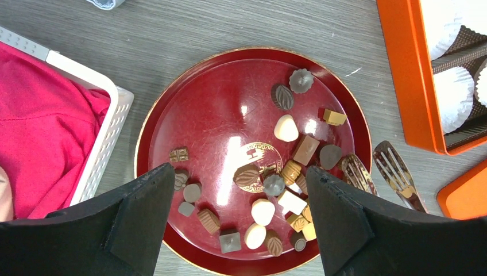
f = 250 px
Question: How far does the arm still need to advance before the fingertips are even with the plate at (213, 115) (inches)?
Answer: 5.6 inches

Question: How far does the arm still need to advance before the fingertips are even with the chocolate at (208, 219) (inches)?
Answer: 1.7 inches

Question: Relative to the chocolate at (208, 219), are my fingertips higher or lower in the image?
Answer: Higher

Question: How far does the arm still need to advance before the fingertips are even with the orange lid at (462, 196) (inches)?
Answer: 3.7 inches

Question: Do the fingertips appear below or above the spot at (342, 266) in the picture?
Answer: Above

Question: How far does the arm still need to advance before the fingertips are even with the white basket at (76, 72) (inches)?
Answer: 3.9 inches

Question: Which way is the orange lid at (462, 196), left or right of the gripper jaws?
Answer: Right

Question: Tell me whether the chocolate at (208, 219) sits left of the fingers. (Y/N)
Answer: Y

